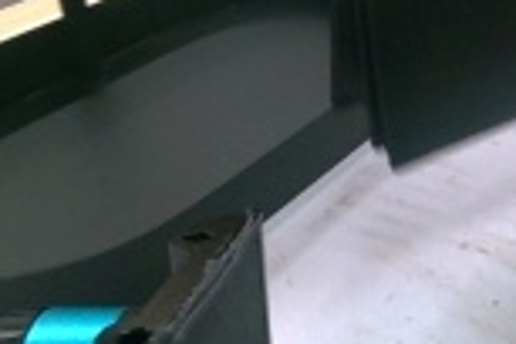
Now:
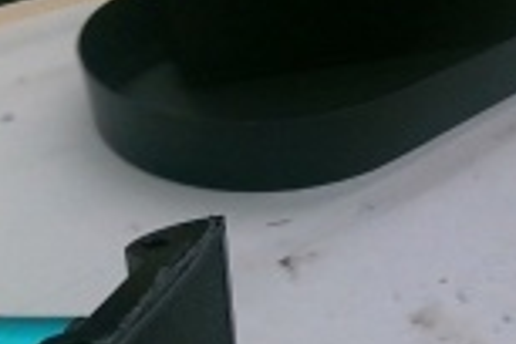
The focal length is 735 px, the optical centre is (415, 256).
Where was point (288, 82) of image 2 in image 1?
[77, 187]
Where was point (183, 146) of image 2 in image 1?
out of view
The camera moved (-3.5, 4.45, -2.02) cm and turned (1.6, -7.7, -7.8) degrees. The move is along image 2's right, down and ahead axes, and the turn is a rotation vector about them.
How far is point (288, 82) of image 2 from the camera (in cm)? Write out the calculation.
Match in image 1: (77, 187)
Lens distortion: small
Corrected for the turn = (77, 187) rotated by (-1.6, 7.7, 7.8) degrees = (201, 174)
Disparity in y = 174 - 82 = 92 px
Pixels from centre = 174 - 256 = -82 px
Depth = (focal length * move down - pixels from centre * move ahead) / disparity = (735 * 4.45 - (-82) * (-2.02)) / 92 = (3270.75 - 165.64) / 92 = 3105.11 / 92 = 33.8 cm
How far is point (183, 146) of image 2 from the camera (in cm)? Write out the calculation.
Match in image 1: out of view, so can't triangulate
Estimated depth: about 26.3 cm
